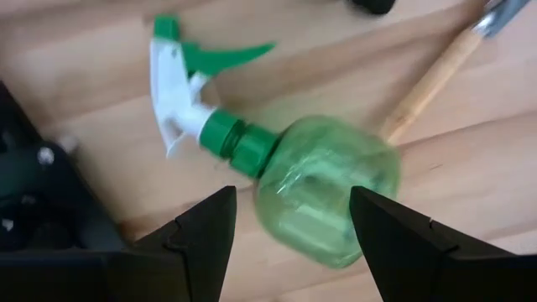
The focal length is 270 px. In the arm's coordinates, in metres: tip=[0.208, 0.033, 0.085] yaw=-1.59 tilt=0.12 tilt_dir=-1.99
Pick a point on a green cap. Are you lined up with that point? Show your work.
Green cap: pixel (237, 141)
Spot straight below the gripper: (279, 154)
Offset right in the image ≈ -0.023 m
Offset up in the image ≈ 0.002 m
Image right, in the arm's axes = (cos(yaw), sin(yaw)) = (cos(-1.59), sin(-1.59)) = (-0.019, -1.000)
Image up, in the arm's axes = (-sin(yaw), cos(yaw)) = (1.000, -0.019)
Move = offset right × image right + offset up × image up = -0.023 × (-0.019, -1.000) + 0.002 × (1.000, -0.019) = (0.002, 0.023) m
Goal = tip + move = (0.208, 0.033) + (0.002, 0.023) = (0.210, 0.056) m
Length of the move = √(0.002² + 0.023²) = 0.023 m
Lined up (within 0.02 m)? 0.023 ≥ 0.02, so no
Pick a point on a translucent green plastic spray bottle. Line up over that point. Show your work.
Translucent green plastic spray bottle: pixel (306, 163)
Spot straight below the gripper: (279, 154)
Offset right in the image ≈ 0.015 m
Offset up in the image ≈ -0.004 m
Image right, in the arm's axes = (cos(yaw), sin(yaw)) = (cos(-1.59), sin(-1.59)) = (-0.019, -1.000)
Image up, in the arm's axes = (-sin(yaw), cos(yaw)) = (1.000, -0.019)
Move = offset right × image right + offset up × image up = 0.015 × (-0.019, -1.000) + (-0.004) × (1.000, -0.019) = (-0.004, -0.015) m
Goal = tip + move = (0.208, 0.033) + (-0.004, -0.015) = (0.204, 0.018) m
Length of the move = √((-0.004)² + (-0.015)²) = 0.016 m
Lined up already (within 0.02 m)? 0.016 < 0.02, so yes
